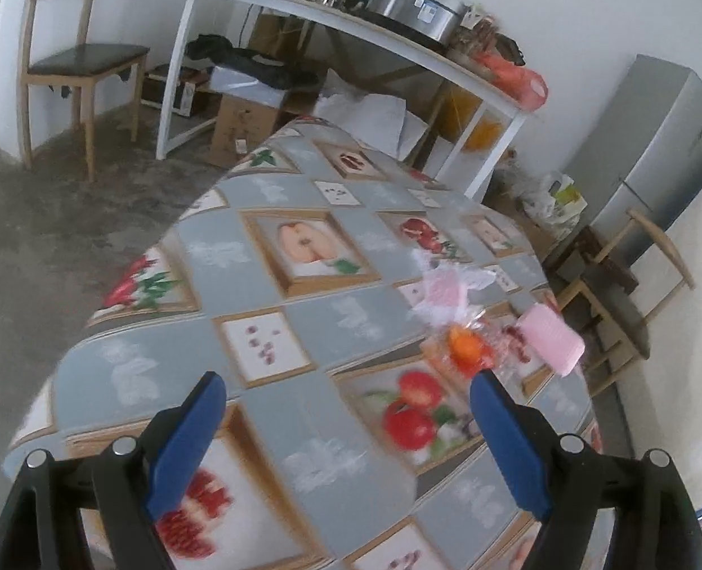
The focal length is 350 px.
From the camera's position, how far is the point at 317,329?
30.6cm

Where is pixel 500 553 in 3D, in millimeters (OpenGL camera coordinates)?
(127, -227, -207)

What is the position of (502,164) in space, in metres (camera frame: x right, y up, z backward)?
(0.885, 0.701, -1.794)

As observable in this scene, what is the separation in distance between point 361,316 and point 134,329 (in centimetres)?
20.9

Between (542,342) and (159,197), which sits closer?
(542,342)

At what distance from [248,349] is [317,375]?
6.0 centimetres

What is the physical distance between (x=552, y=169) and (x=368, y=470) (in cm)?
249.7

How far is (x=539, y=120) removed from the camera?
185.8cm

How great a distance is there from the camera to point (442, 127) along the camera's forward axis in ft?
5.515

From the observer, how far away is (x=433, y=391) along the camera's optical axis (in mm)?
310

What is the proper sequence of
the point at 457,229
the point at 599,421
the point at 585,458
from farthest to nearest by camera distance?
the point at 599,421, the point at 457,229, the point at 585,458

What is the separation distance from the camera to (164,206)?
3.282 ft

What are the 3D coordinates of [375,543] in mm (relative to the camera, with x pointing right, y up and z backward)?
(17, -178, -190)

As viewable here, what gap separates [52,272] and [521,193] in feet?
6.574

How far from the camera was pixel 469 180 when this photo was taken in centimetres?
176.3

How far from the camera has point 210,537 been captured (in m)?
0.155

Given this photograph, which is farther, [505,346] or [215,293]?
[505,346]

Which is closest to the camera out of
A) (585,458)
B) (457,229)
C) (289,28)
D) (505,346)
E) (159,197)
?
(585,458)

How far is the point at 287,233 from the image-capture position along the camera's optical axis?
382 millimetres

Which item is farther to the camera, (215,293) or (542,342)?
(542,342)

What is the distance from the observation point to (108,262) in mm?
773

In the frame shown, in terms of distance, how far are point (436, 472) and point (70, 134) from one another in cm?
171.9

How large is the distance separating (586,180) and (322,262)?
2139mm
